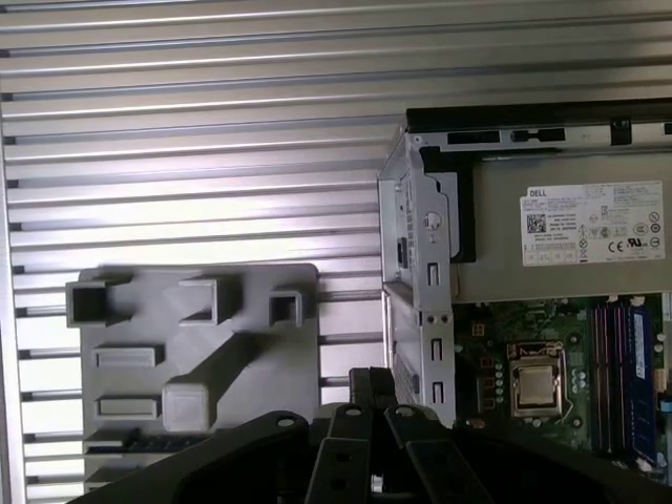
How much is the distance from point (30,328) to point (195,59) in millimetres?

~293 mm

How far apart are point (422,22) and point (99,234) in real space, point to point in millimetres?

~354 mm

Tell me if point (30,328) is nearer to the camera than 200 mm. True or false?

false

